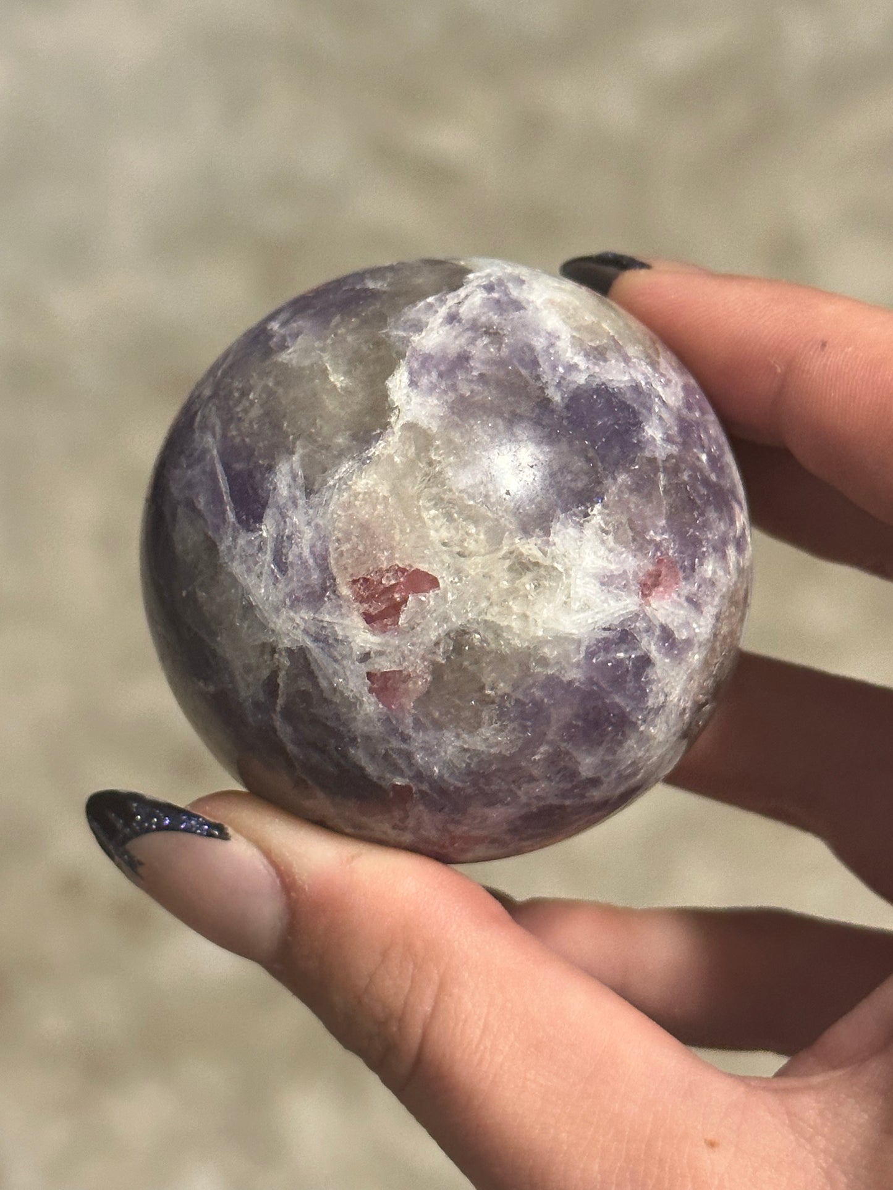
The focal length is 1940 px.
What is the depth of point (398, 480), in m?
0.17
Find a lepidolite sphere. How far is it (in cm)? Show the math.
Pixel: (448, 559)
Edges: (148, 502), (743, 612)
Size in pixels = sqrt((743 - 148)^2 + (612 - 502)^2) = 605 px
Actual size: about 5.4 cm
Depth = focal length * actual size / size in pixels = 1940 * 5.4 / 605 = 17.3 cm
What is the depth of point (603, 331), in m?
0.18
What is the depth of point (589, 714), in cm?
17.3
